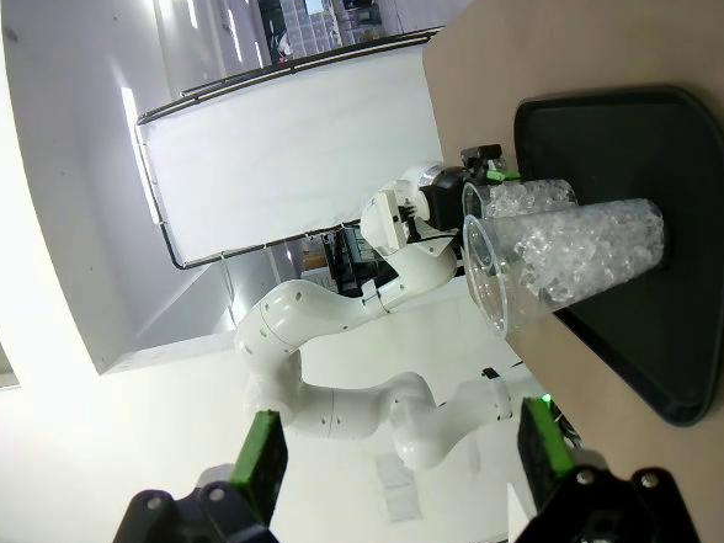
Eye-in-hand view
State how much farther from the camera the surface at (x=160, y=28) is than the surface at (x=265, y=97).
Just about 5 ft.

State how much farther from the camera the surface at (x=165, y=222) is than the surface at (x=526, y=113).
Just about 7 ft.

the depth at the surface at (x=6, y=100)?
Close to 6 ft.

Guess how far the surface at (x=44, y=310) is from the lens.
7 ft, roughly.

